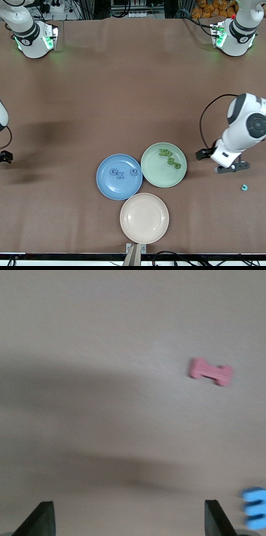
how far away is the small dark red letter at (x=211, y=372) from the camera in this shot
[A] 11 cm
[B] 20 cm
[B] 20 cm
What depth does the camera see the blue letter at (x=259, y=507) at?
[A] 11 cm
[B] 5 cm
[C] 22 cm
[C] 22 cm
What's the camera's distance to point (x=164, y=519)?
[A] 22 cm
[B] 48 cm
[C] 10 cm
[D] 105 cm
[A] 22 cm
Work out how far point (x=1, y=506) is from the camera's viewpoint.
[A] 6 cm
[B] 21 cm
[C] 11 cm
[B] 21 cm
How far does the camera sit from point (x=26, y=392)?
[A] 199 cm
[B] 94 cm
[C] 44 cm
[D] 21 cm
[D] 21 cm
